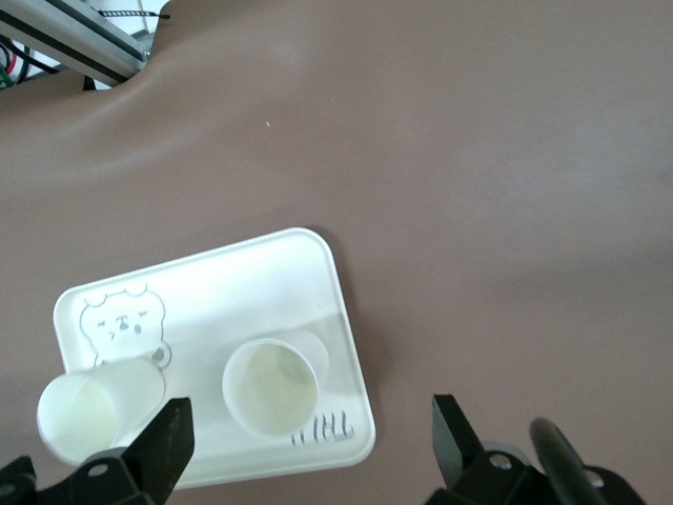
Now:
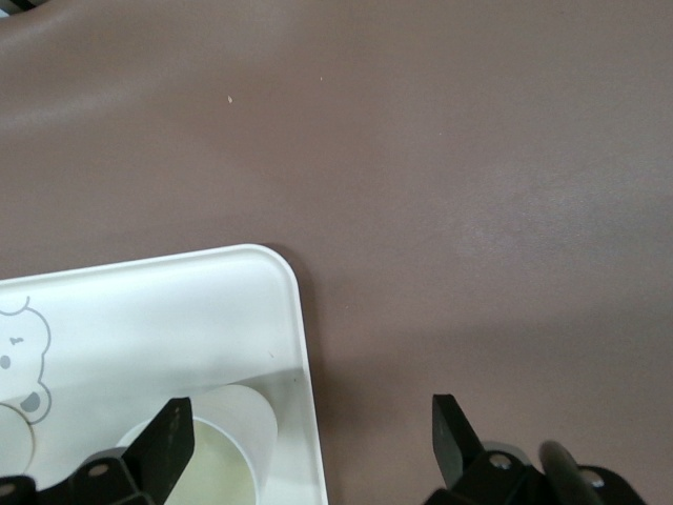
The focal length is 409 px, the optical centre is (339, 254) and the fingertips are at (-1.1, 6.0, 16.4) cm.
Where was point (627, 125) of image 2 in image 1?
[569, 103]
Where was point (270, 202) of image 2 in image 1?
[305, 196]
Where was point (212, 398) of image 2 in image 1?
[281, 336]
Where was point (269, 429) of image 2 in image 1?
[323, 355]
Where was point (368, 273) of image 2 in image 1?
[382, 239]
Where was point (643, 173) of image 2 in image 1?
[585, 139]
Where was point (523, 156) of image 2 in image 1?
[490, 137]
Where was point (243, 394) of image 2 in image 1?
[302, 334]
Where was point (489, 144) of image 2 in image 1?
[463, 131]
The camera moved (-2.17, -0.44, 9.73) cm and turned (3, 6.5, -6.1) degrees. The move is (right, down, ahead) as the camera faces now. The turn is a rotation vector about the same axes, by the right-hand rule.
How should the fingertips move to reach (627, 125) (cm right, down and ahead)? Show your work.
In image 1: (569, 103)
Lens distortion: small
Corrected for the turn = (569, 103) rotated by (-3, -6.5, 6.1) degrees = (521, 155)
Shift in x = 521 - 627 = -106 px
Pixels from centre = 521 - 339 = 182 px
Depth = (focal length * move right - pixels from centre * move ahead) / shift = (409 * (-2.17) - 182 * 9.73) / (-106) = (-887.53 - 1770.86) / (-106) = -2658.39 / (-106) = 25.1 cm
Right of the camera: about 18.0 cm
Down from the camera: about -8.0 cm
Offset = (right, down, depth) - fingertips = (18.0, -8.0, 25.1) - (-1.1, 6.0, 16.4) = (19.1, -14.0, 8.7) cm
Would the fingertips close on that exact spot? no
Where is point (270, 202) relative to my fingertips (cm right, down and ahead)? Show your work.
In image 1: (305, 196)
Lens distortion: small
Corrected for the turn = (305, 196) rotated by (-3, -6.5, 6.1) degrees = (263, 211)
Shift in y = 211 - 202 = 9 px, too small to triangulate
Depth by eye: about 27.3 cm
Right of the camera = (x - centre x) * depth / focal length = (270 - 339) * 27.3 / 409 = -4.6 cm
Down from the camera = (y - centre y) * depth / focal length = (202 - 254) * 27.3 / 409 = -3.5 cm
Offset = (right, down, depth) - fingertips = (-4.6, -3.5, 27.3) - (-1.1, 6.0, 16.4) = (-3.5, -9.5, 10.9) cm
Would the fingertips close on that exact spot? no
